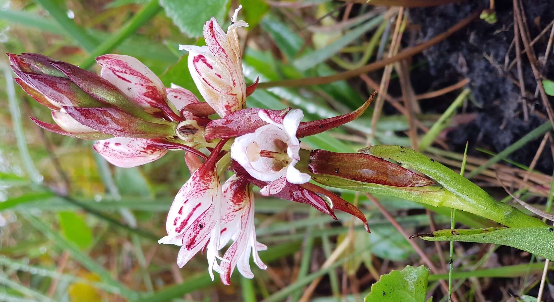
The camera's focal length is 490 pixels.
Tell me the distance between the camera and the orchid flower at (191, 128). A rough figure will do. 0.10 m
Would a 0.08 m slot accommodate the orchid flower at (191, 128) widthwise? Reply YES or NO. YES
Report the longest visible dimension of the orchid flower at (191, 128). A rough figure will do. 0.08 m
